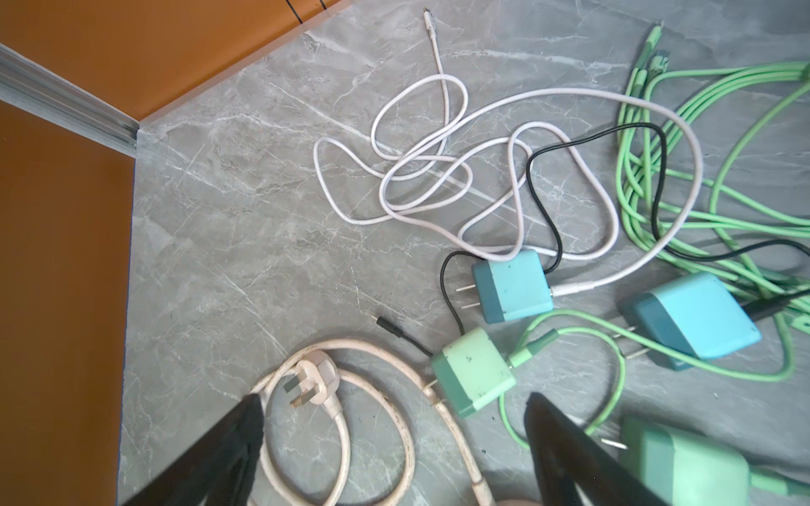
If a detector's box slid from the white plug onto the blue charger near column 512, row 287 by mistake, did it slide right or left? right
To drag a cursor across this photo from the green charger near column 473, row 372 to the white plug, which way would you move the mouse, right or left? left
